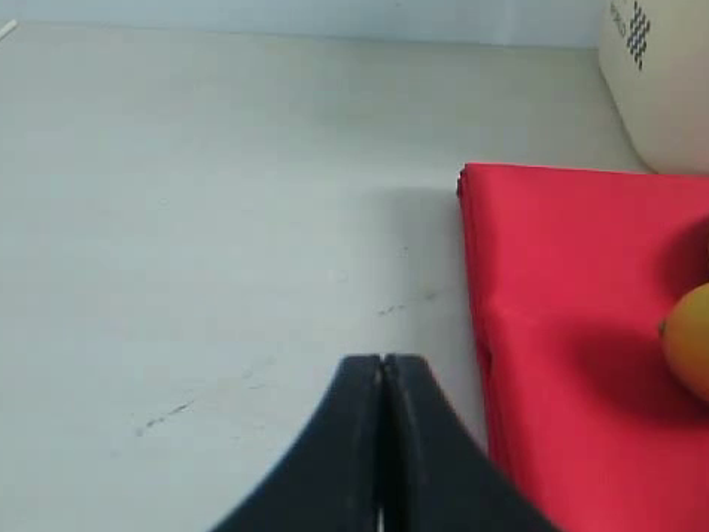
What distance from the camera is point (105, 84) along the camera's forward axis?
0.587m

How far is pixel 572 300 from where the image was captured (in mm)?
362

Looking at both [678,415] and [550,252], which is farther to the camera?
[550,252]

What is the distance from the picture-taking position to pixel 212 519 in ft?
0.987

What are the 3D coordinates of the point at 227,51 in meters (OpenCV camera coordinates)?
(-0.112, -0.189, 0.639)

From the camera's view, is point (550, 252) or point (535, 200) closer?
point (550, 252)

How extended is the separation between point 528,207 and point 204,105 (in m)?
0.274

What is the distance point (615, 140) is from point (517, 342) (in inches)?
9.98

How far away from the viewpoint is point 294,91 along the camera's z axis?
0.581m

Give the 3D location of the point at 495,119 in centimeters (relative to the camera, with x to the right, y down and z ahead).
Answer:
(10.7, -11.1, 54.7)

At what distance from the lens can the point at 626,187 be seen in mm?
437

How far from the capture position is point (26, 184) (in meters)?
0.478

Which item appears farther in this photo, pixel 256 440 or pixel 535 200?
pixel 535 200

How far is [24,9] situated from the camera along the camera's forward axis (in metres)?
0.673

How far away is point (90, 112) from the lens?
551 mm

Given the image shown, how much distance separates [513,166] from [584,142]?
101 mm

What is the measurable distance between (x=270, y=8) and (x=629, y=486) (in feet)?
1.695

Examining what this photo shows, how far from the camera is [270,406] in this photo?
1.125 feet

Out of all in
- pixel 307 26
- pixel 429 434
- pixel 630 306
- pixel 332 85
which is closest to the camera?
pixel 429 434

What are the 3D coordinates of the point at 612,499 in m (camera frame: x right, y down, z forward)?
(0.097, 0.087, 0.280)

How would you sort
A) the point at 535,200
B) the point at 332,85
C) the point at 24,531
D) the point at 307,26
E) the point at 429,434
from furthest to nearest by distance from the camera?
the point at 307,26 → the point at 332,85 → the point at 535,200 → the point at 24,531 → the point at 429,434

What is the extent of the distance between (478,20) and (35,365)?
18.40 inches

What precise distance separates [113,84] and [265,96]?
0.402 feet
